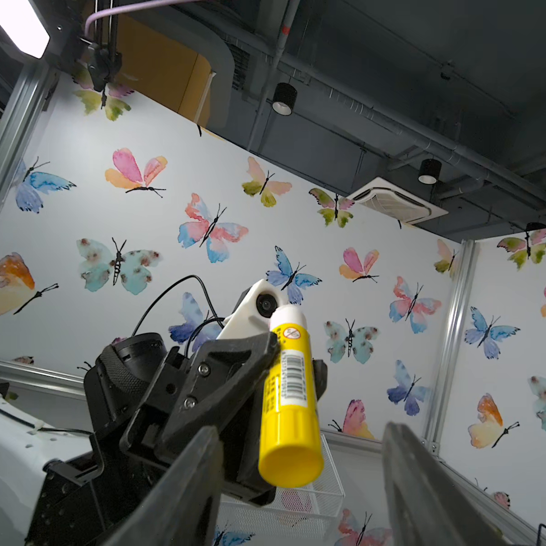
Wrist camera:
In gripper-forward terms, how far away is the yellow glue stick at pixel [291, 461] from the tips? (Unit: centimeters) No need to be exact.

1 cm

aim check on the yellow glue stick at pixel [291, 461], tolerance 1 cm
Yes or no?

no

